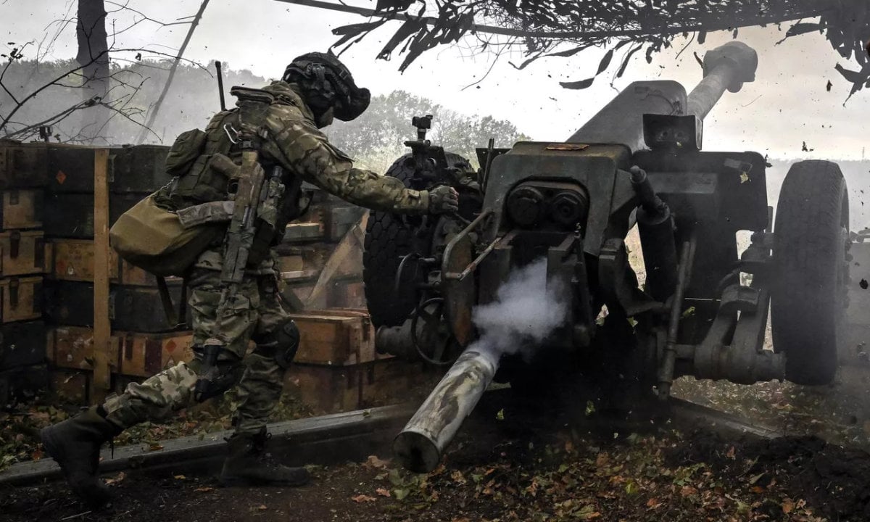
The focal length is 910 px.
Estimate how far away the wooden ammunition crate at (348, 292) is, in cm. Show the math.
Edges: (327, 296), (365, 295)
Real size ≈ 29.0 cm
Apparent size = √((365 - 327)² + (296 - 295)²) = 38 px
Distance from the camera = focal length · real size / apparent size = 910 · 29.0 / 38 = 694.5 cm
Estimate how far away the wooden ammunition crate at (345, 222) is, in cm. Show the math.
Edges: (329, 241), (362, 208)
Real size ≈ 35.6 cm
Apparent size = √((362 - 329)² + (241 - 208)²) = 47 px
Distance from the camera = focal length · real size / apparent size = 910 · 35.6 / 47 = 689.3 cm
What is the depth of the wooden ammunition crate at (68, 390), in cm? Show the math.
Edges: (50, 387), (90, 387)
Real size ≈ 26.8 cm
Apparent size = 90 - 50 = 40 px
Distance from the camera = focal length · real size / apparent size = 910 · 26.8 / 40 = 609.7 cm
